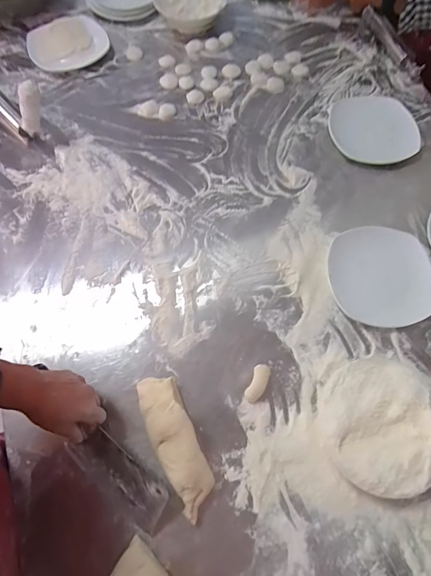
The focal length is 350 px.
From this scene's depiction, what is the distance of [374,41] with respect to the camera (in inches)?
34.33

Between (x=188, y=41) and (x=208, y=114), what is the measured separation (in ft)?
0.81

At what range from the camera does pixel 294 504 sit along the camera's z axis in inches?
19.67

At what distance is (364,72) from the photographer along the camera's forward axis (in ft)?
2.72

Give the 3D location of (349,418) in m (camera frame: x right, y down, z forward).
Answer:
(0.178, 0.175, 0.466)

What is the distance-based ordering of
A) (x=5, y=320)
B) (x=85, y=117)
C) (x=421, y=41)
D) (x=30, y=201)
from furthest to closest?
(x=421, y=41), (x=85, y=117), (x=30, y=201), (x=5, y=320)

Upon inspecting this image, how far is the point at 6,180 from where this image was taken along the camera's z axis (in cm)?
69.7

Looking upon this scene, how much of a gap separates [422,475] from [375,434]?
6.8 cm

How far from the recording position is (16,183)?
27.31 inches

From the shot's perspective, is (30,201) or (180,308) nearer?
(180,308)

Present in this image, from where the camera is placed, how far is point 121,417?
0.52 metres

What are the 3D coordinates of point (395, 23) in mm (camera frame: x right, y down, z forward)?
(395, -582, 758)

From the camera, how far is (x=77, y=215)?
664mm

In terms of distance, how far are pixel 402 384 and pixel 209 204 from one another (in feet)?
1.46

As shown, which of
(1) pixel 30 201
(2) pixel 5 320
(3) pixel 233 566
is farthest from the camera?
(1) pixel 30 201

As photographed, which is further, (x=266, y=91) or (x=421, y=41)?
(x=421, y=41)

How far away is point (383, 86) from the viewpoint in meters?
0.81

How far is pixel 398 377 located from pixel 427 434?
0.251ft

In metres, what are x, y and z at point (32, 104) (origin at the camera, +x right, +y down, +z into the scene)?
(-0.352, -0.352, 0.658)

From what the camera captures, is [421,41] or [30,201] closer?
[30,201]

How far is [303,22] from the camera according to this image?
2.955 ft

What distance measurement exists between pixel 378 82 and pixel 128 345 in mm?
825

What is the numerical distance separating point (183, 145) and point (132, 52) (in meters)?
0.33
